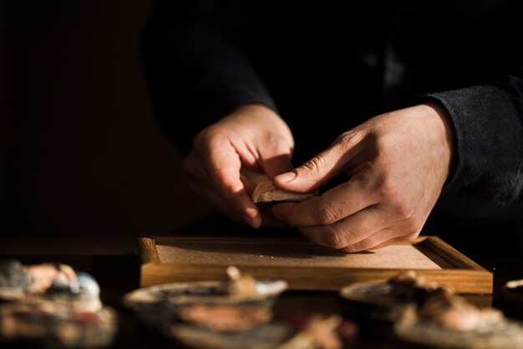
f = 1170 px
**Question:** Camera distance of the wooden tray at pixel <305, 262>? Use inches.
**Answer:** About 38.0in from the camera.

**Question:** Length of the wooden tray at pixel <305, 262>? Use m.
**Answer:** Somewhere around 0.290m.

